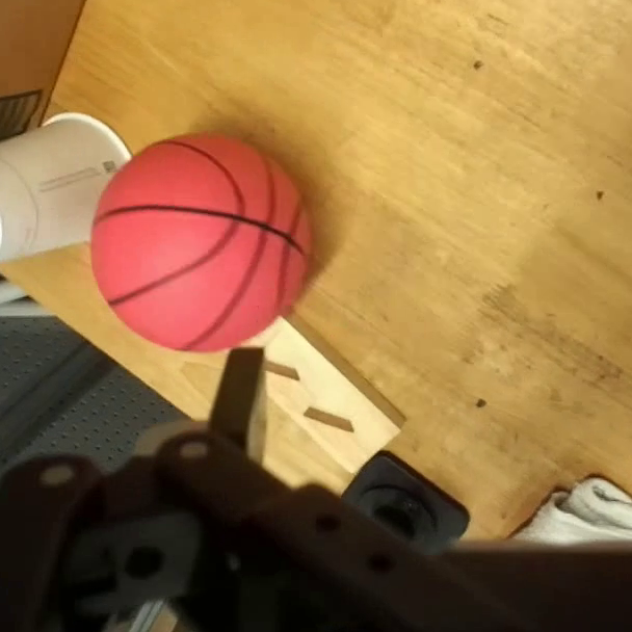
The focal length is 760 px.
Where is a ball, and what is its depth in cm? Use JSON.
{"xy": [202, 224], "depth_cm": 36.4}
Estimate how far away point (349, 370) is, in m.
0.48
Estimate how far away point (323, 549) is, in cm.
8.7
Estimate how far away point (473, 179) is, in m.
0.41
